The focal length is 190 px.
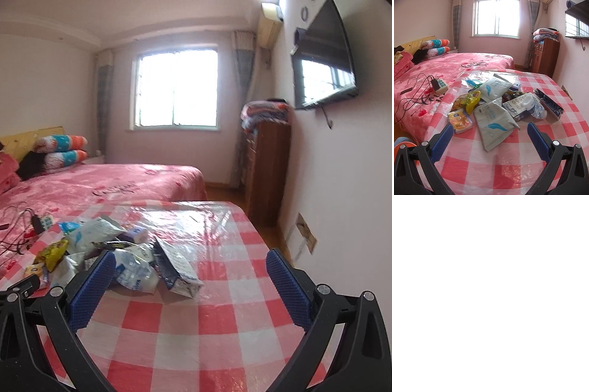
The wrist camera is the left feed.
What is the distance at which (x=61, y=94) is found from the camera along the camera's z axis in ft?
6.398

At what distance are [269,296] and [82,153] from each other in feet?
8.285

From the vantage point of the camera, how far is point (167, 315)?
22.9cm

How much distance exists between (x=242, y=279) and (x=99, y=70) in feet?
11.947

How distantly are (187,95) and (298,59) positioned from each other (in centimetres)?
199.3

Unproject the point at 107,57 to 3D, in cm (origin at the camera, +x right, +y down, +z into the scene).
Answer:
(-153.1, -244.7, 231.6)

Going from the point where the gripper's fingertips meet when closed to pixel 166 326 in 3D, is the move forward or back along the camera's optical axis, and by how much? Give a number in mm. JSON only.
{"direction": "forward", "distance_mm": 80}

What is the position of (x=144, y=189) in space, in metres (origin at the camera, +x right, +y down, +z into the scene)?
(-0.308, -0.037, 1.074)

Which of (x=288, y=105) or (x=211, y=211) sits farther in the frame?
(x=288, y=105)

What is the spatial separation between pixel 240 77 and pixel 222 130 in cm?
82.4

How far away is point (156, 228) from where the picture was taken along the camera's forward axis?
48.1cm

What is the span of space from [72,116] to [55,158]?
1113 millimetres

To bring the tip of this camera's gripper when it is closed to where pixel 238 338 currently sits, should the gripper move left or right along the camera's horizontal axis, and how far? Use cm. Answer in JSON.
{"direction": "right", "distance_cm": 5.8}

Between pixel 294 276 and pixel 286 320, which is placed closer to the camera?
pixel 294 276

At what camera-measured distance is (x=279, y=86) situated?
5.474 ft

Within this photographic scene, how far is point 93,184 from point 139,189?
0.405 m

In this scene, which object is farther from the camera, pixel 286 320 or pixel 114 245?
pixel 114 245

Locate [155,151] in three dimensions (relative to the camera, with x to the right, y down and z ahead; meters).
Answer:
(-0.624, -0.705, 2.821)

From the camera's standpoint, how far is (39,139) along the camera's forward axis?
1.544 metres

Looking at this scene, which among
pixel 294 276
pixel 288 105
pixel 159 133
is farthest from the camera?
pixel 159 133

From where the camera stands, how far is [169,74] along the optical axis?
246.5cm

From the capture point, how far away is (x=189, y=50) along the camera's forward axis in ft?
7.371

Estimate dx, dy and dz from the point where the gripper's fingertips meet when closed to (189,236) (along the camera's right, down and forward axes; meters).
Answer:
(-0.014, 0.058, 0.319)

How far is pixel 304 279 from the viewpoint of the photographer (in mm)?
72

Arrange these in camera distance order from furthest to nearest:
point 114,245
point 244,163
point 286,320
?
point 244,163 → point 114,245 → point 286,320

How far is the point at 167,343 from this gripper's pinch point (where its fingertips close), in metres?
0.164

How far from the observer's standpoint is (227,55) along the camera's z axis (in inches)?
83.53
